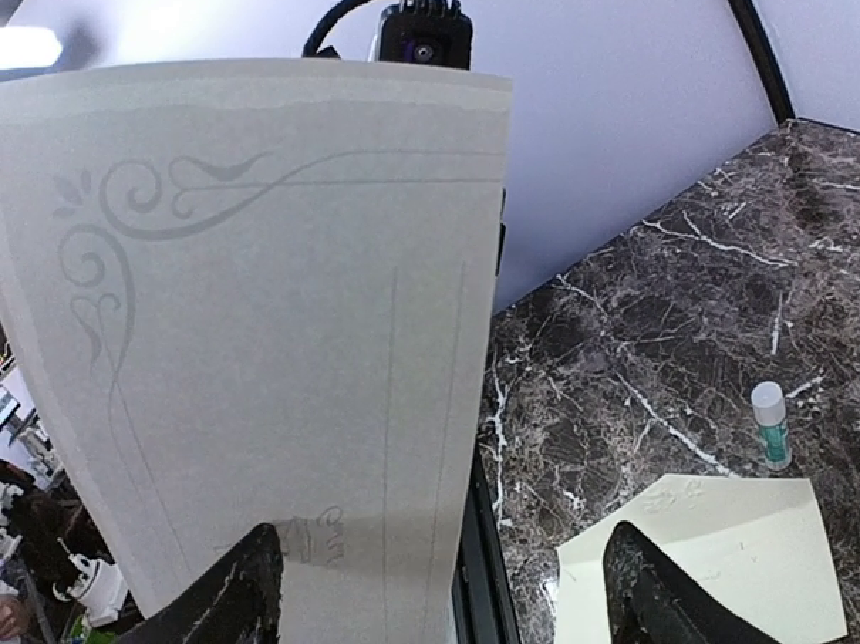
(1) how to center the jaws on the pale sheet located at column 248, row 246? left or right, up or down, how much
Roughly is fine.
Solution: Left: 3 centimeters, up: 6 centimeters.
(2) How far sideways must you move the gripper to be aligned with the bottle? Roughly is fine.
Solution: Right: 22 centimeters.
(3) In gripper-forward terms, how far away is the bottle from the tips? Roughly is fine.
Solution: 16 centimeters.
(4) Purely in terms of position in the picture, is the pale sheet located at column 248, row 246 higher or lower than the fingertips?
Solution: Higher.
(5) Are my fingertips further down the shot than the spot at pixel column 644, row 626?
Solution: No.
